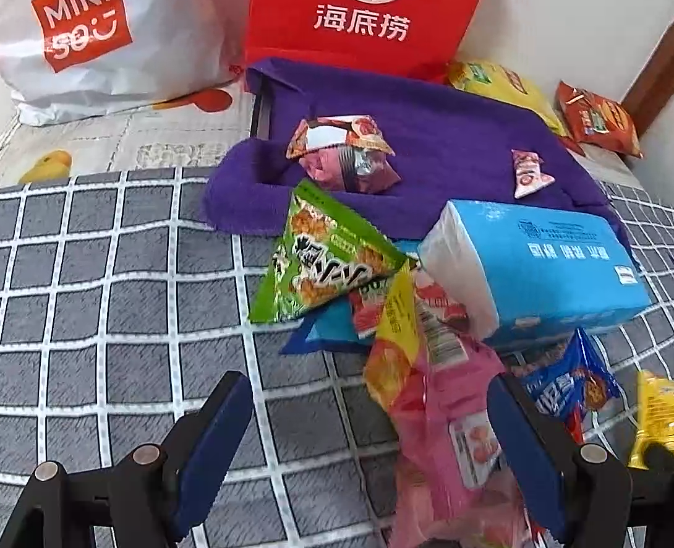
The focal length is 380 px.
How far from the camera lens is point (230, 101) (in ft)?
1.144

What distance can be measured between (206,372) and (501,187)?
29.6 cm

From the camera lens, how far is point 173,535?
57 millimetres

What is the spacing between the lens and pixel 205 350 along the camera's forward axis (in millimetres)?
194

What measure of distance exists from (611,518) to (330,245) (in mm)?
157

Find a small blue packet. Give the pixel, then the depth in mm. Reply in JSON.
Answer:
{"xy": [569, 386], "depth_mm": 179}

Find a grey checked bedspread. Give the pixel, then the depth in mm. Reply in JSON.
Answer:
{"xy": [68, 318], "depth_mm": 183}

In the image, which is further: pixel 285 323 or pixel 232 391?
pixel 285 323

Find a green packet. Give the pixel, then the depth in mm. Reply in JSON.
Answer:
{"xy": [322, 263], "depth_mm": 182}

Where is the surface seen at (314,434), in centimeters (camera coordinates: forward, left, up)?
(17.8, 1.2, -7.9)

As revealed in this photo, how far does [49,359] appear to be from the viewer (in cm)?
16.7

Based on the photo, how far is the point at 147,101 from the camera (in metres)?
0.319

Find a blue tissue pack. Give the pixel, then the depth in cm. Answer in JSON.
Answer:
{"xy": [532, 269], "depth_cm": 19.5}

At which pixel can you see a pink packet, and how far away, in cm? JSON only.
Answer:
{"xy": [452, 467], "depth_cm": 12.3}

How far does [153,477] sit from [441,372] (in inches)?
4.42

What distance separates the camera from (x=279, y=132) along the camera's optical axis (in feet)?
1.014

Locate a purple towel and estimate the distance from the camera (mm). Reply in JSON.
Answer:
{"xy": [439, 139], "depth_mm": 359}

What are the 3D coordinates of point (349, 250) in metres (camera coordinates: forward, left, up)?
(0.184, -0.006, 0.011)

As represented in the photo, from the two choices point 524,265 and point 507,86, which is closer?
point 524,265

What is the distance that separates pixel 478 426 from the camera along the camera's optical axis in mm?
132

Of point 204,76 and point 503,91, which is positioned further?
point 503,91

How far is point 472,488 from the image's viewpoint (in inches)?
4.66

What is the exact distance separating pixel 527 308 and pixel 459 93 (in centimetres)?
30.2
